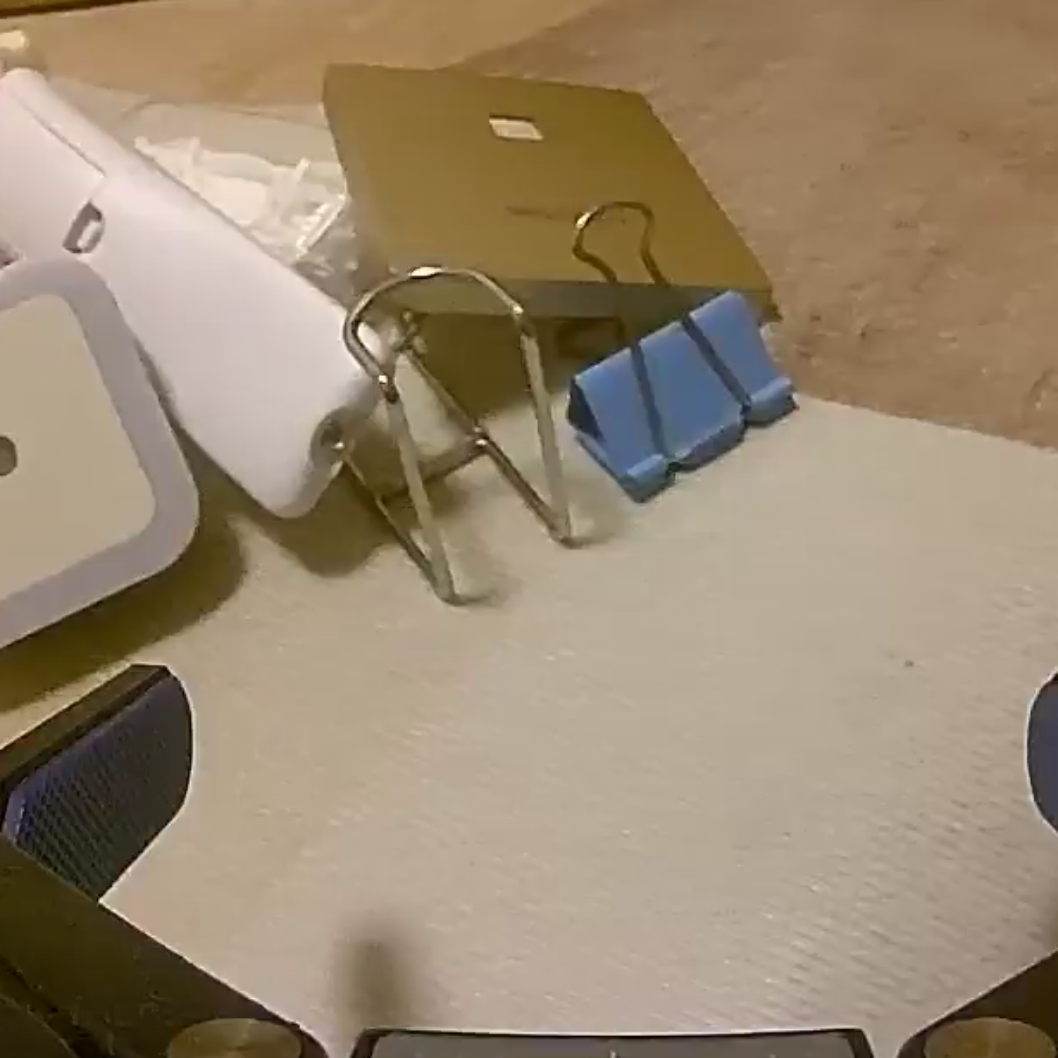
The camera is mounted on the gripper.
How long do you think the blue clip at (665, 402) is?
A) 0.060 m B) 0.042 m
B
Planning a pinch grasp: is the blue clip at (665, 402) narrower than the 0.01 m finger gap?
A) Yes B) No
B
